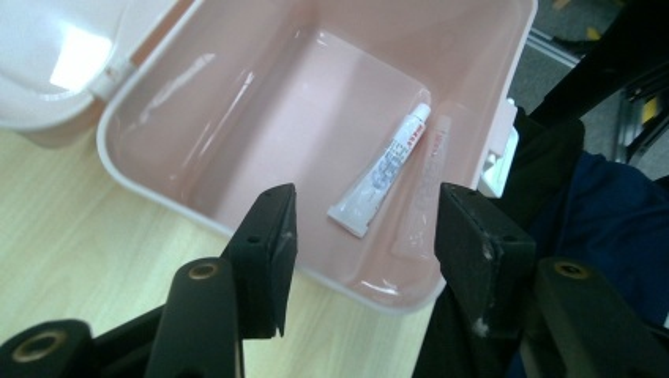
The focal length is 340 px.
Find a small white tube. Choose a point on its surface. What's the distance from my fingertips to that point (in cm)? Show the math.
Where the fingertips would meet: pixel (365, 208), depth ≈ 11.2 cm
Small white tube: pixel (381, 175), depth ≈ 27.5 cm
Ahead = object depth - fingertip depth = 27.5 - 11.2 = 16.3 cm
Right of the fingertips ≈ 2.8 cm
Down from the fingertips ≈ -1.7 cm
Total distance = √(ahead² + right² + down²) = √(16.3² + 2.8² + (-1.7)²) = 16.6 cm
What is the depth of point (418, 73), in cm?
31.2
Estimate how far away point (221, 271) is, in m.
0.069
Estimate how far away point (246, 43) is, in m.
0.265
